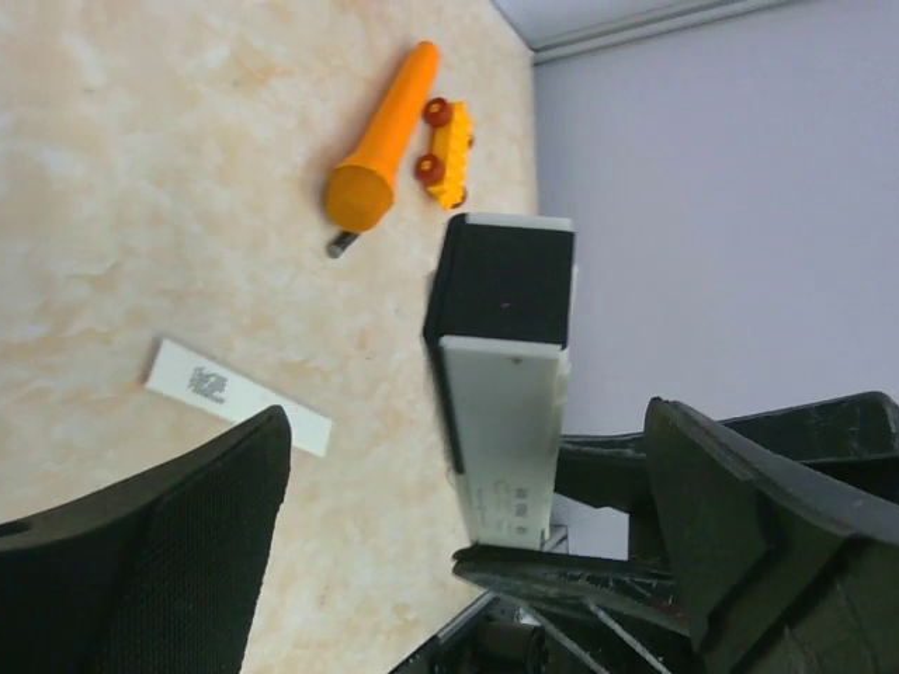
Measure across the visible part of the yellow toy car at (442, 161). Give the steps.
Real size ≈ 10.3 cm
Opposite edges: (438, 203), (449, 102)
Apparent size = sqrt((449 - 438)^2 + (203 - 102)^2) = 102 px
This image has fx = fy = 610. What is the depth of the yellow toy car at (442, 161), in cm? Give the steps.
Distance from the camera = focal length * real size / apparent size = 610 * 10.3 / 102 = 61.6 cm
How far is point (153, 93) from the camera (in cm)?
32.8
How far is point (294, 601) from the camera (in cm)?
40.9
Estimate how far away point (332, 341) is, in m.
0.456
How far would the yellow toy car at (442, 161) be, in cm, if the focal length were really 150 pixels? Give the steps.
Distance from the camera = focal length * real size / apparent size = 150 * 10.3 / 102 = 15.1 cm
